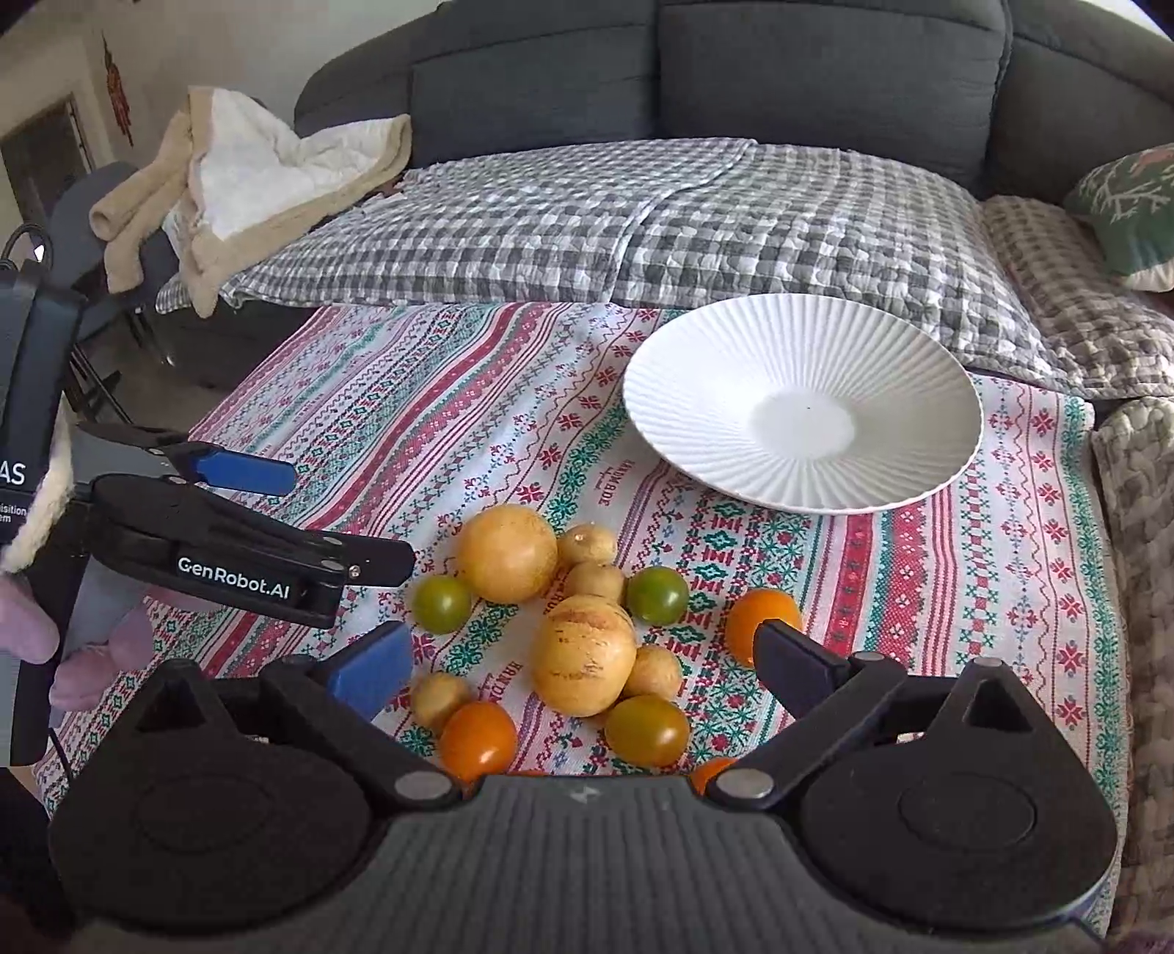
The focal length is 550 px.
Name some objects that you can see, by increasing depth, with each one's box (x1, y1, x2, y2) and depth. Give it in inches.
green tomato: [605, 696, 690, 768]; 7.4 in
yellow potato: [531, 595, 636, 717]; 7.6 in
orange tomato: [437, 702, 518, 784]; 7.7 in
yellow potato: [622, 645, 683, 702]; 8.2 in
orange tomato: [724, 589, 803, 668]; 8.4 in
yellow potato: [410, 672, 473, 735]; 8.5 in
green tomato: [626, 567, 689, 626]; 9.2 in
yellow potato: [564, 562, 625, 605]; 9.5 in
green tomato: [410, 575, 473, 635]; 9.7 in
yellow potato: [455, 504, 558, 604]; 9.9 in
yellow potato: [558, 523, 618, 566]; 10.3 in
white fluted plate: [624, 294, 982, 514]; 12.7 in

